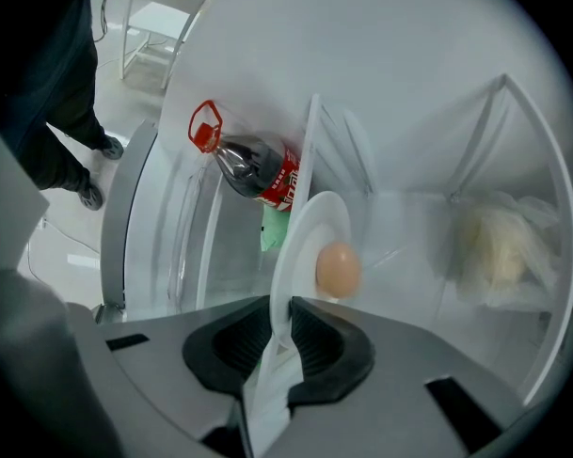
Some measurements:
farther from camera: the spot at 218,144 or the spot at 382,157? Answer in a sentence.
Of the spot at 218,144 and the spot at 382,157, the one with the larger depth is the spot at 382,157.

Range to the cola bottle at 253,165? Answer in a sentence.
From the look of it, the cola bottle at 253,165 is 6.9 in from the camera.

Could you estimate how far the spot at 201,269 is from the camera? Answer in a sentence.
The distance from the camera to the spot at 201,269 is 8.1 in.

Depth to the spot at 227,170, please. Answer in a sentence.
The distance between the lens and the spot at 227,170 is 6.9 in.

